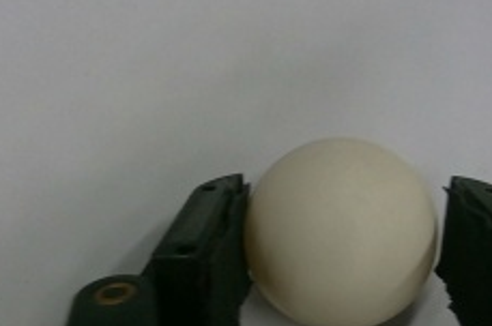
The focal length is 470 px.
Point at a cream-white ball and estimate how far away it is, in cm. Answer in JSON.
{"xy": [342, 232], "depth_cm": 7.2}
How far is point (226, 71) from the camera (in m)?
0.136
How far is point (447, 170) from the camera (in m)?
0.129
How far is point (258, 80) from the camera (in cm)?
13.6
